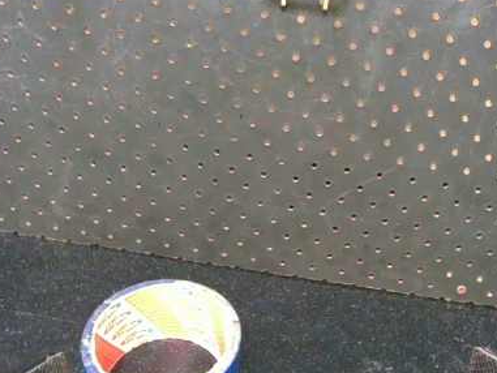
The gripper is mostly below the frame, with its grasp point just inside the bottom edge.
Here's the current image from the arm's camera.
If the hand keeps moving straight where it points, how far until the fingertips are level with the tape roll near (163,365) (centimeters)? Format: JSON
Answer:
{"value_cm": 12.9}
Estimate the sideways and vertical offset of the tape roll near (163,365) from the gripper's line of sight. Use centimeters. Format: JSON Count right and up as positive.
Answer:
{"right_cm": -7.2, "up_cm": -14.1}
